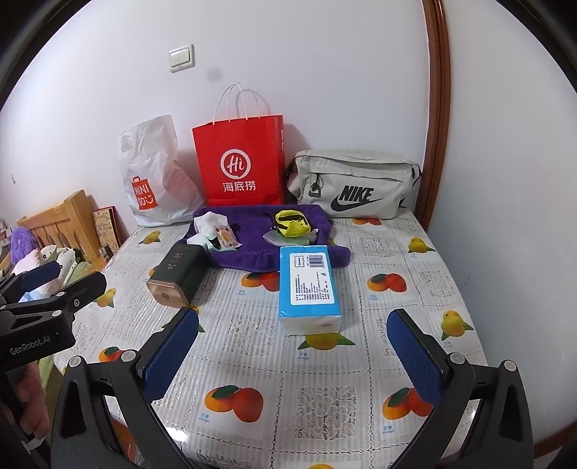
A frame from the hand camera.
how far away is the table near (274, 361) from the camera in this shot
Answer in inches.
Somewhere near 11.6 in.
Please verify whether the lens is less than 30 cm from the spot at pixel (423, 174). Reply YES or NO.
NO
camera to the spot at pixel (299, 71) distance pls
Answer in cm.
I'd say 49.6 cm.
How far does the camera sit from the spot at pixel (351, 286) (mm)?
About 410 mm from the camera.
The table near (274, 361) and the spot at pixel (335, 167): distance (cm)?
Roughly 47.3 cm.
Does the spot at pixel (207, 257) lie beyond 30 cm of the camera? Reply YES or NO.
YES
